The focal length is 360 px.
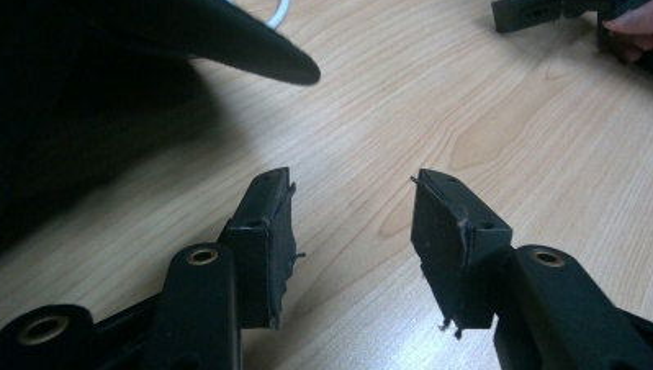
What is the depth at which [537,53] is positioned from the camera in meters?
0.266

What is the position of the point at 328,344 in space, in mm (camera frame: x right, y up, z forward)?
(1, -58, 127)

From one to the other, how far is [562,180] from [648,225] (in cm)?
5.2

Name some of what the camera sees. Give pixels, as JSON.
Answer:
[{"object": "brim", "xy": [252, 46]}]

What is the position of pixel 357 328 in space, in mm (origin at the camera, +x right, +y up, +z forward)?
(12, -54, 133)

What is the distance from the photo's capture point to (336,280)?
0.460 feet

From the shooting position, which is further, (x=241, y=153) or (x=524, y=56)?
(x=524, y=56)

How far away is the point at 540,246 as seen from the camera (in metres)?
0.072

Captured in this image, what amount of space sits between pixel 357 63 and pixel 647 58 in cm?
24.1

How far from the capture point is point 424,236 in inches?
3.75

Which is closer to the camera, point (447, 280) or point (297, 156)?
point (447, 280)

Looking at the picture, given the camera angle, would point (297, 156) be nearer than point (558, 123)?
Yes

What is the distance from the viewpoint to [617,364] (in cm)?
4.8

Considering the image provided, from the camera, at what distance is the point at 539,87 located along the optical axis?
24.3 centimetres

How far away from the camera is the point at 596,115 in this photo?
0.791 feet

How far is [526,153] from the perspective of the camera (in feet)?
0.674

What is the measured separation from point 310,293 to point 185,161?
0.077 meters

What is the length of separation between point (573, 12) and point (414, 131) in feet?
0.494
